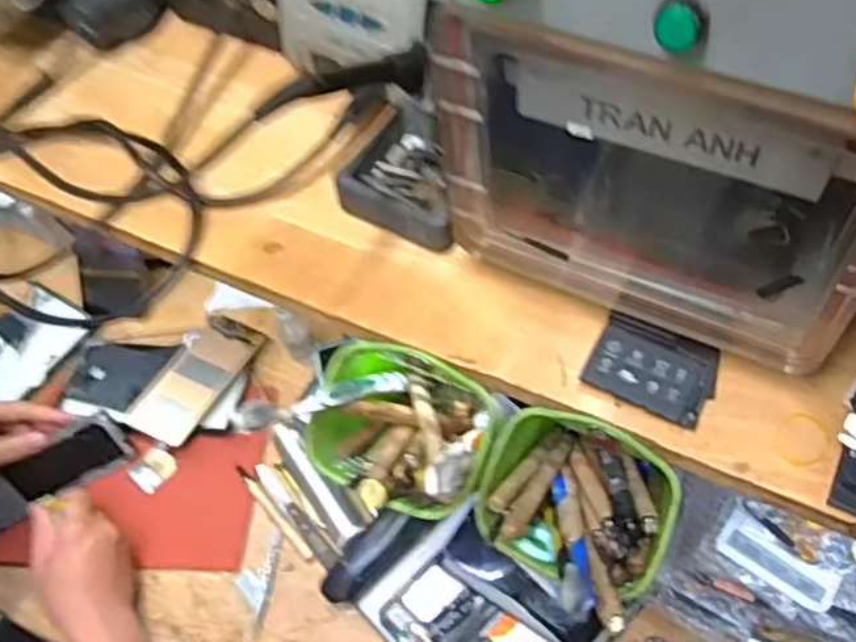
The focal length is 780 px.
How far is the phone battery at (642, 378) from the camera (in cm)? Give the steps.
Endpoints: (593, 345), (715, 394)
Real size ≈ 7.1 cm
Apparent size = √((715 − 593)² + (394 − 345)²) = 131 px
Depth = focal length × real size ÷ apparent size = 780 × 7.1 ÷ 131 = 42.3 cm
